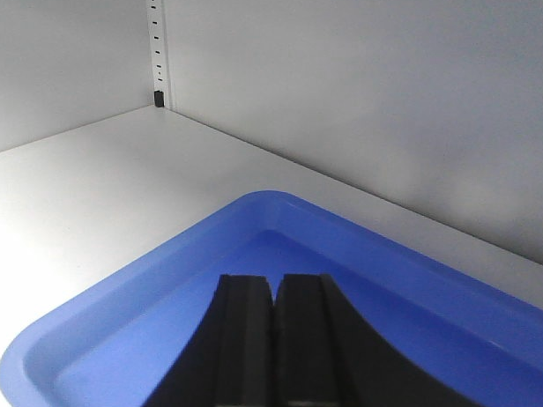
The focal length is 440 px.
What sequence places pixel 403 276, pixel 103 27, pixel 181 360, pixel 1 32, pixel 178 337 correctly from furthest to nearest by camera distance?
pixel 103 27, pixel 1 32, pixel 403 276, pixel 178 337, pixel 181 360

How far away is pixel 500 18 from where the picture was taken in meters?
0.34

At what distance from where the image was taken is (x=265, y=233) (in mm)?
398

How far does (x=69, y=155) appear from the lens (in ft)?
1.69

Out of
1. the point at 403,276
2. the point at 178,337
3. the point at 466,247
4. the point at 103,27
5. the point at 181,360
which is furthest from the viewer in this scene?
the point at 103,27

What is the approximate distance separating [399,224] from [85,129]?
413mm

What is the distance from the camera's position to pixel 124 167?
1.621ft

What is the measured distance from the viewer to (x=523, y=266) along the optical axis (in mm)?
381

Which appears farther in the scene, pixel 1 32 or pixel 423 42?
pixel 1 32

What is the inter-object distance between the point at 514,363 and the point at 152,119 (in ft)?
1.66

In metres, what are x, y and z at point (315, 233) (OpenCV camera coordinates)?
(0.038, 0.026, 0.380)

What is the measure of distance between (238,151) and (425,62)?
9.49 inches

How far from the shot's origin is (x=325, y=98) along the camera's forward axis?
1.529 ft

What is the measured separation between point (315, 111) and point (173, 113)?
0.24 metres

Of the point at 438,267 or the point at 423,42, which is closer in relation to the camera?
the point at 438,267

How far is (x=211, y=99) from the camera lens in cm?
58.0

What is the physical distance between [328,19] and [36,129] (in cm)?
36.8

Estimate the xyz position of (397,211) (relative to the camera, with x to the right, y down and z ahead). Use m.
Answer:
(0.128, 0.008, 0.441)

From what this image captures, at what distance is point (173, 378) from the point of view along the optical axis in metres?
0.07

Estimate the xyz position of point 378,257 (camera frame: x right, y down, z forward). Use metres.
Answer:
(0.085, 0.043, 0.349)

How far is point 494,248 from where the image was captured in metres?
0.40

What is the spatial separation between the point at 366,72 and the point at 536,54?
0.14 meters
